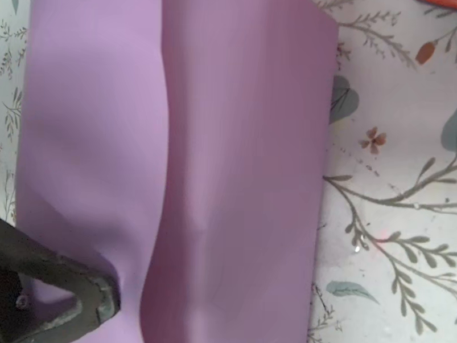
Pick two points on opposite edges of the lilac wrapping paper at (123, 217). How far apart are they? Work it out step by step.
Actual span ≈ 13.3 cm
Endpoints: (16, 207), (314, 235)
Span in the image = √((314 − 16)² + (235 − 207)²) = 299 px
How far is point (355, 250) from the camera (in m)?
0.174
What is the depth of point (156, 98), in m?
0.118
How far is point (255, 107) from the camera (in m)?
0.130
